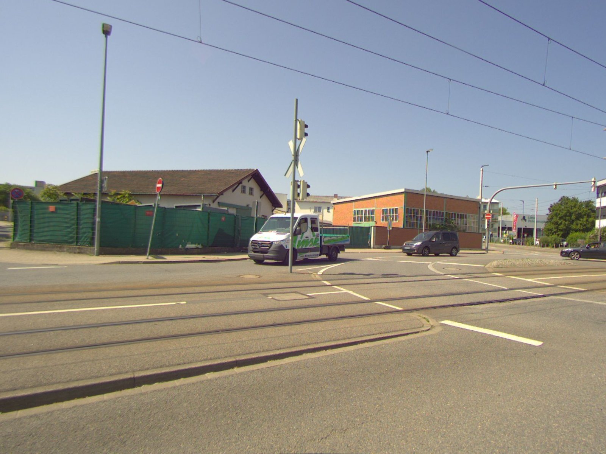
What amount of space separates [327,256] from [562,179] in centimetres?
2647

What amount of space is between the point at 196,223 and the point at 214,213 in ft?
4.43

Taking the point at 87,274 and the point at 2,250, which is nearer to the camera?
the point at 87,274

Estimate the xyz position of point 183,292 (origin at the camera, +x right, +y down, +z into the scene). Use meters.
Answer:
(-2.52, 1.33, 7.99)

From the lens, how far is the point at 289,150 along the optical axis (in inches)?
480

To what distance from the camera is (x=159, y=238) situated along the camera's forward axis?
708 inches

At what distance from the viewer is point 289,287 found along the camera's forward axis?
340 inches

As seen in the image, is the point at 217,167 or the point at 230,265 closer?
the point at 230,265

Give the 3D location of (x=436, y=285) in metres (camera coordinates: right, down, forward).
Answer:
(3.67, 1.53, 10.09)

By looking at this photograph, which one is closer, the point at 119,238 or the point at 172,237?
the point at 119,238

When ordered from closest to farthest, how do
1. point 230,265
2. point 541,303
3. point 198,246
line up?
point 541,303 < point 230,265 < point 198,246

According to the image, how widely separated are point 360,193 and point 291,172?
3171 cm

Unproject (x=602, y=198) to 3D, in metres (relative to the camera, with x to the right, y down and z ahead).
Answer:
(47.84, -4.34, 57.78)

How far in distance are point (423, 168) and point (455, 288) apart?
2782 centimetres

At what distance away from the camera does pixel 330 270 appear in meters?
12.7

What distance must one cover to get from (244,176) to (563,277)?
3150 cm

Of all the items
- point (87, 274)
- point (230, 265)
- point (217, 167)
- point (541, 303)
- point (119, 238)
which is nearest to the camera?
point (541, 303)

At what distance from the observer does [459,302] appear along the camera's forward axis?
7.59 m

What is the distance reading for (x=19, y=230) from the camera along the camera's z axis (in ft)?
57.7

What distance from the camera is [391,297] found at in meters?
8.02

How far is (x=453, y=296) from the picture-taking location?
8467 millimetres

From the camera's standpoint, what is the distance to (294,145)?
1217cm

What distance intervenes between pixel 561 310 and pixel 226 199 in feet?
106
